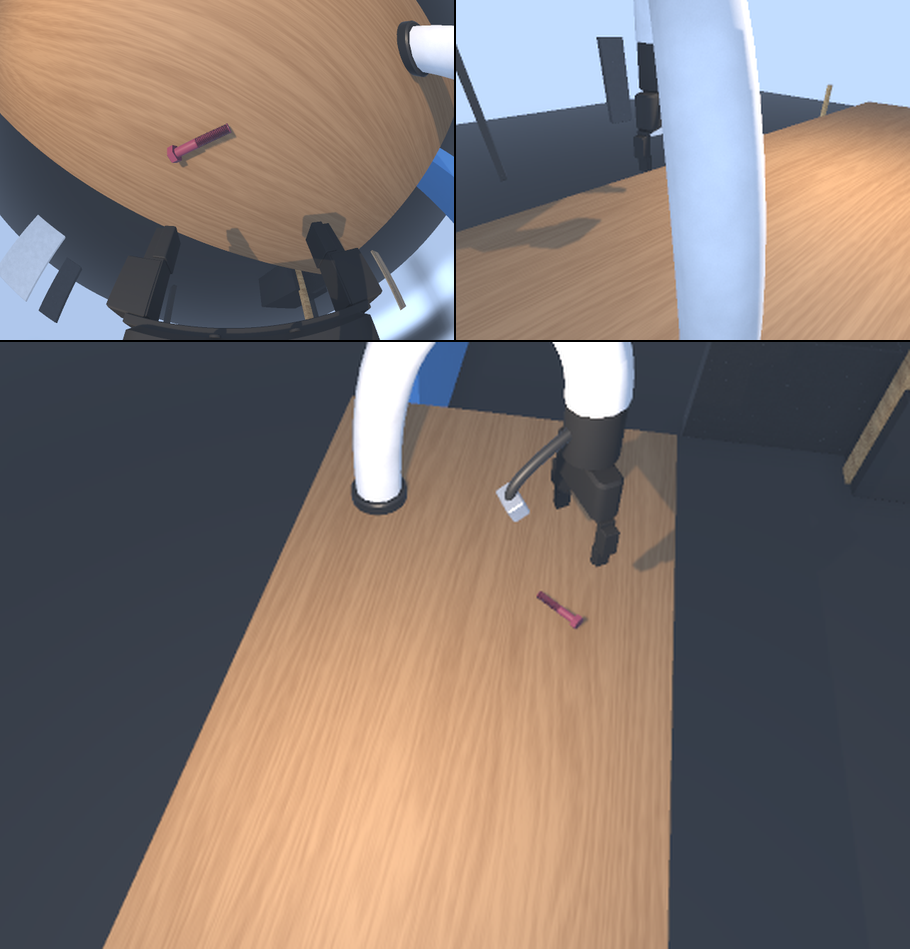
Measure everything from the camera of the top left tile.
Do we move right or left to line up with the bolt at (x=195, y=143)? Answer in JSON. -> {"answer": "left"}
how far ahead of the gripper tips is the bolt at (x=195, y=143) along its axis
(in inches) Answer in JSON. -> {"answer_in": 3.5}
